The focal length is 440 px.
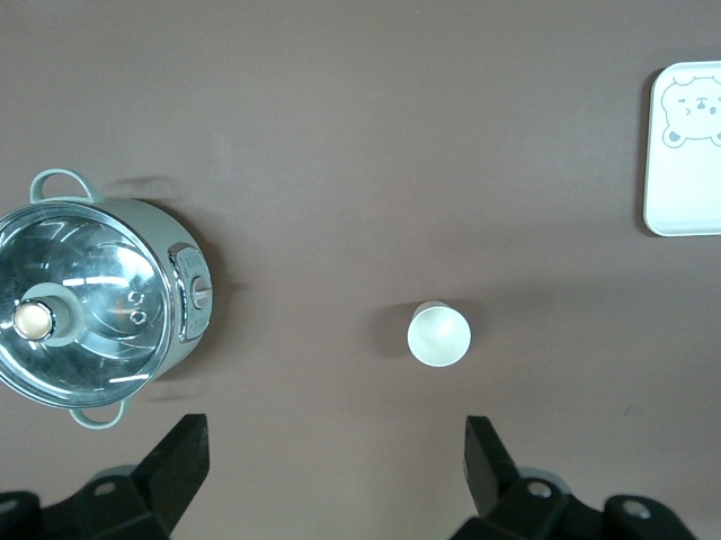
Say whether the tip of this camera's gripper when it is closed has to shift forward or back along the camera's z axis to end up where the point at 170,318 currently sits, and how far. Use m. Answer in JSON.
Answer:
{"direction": "forward", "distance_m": 0.329}

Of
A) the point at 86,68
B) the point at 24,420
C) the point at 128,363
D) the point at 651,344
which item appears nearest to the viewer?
the point at 128,363

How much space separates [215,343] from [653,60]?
70.7cm

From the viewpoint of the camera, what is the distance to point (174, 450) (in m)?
0.12

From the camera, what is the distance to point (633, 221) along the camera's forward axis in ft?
1.95

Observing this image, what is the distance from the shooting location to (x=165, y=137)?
0.59m

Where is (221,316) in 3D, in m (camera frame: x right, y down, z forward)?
(-0.205, 0.060, 0.628)

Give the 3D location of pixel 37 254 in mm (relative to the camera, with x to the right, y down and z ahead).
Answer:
(-385, -24, 510)

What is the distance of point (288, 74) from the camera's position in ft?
1.88

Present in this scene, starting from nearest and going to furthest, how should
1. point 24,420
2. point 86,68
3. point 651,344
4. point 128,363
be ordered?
1. point 128,363
2. point 86,68
3. point 651,344
4. point 24,420

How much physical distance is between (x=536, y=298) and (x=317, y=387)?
0.34 m

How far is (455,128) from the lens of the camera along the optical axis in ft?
1.90

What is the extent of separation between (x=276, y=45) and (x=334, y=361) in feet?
1.44

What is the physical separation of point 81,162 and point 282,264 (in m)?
0.31

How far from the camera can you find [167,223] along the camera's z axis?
1.810 feet

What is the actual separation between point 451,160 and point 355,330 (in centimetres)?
27.0

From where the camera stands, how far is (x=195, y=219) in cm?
60.7

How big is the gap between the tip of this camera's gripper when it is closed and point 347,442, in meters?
0.52

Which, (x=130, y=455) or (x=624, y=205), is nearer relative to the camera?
(x=624, y=205)

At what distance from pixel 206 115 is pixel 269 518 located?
0.60 metres

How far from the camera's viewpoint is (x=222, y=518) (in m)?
0.68

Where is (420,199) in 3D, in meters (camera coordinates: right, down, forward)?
(0.077, -0.103, 0.596)

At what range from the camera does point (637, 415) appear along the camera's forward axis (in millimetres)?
636

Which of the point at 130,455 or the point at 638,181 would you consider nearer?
the point at 638,181

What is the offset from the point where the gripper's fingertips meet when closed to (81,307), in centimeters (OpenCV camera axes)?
(-29.5, -2.7, 30.3)

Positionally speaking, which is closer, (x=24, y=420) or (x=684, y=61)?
(x=684, y=61)

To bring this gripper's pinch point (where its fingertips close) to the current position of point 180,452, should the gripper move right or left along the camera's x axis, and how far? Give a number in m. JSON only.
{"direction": "left", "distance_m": 0.044}
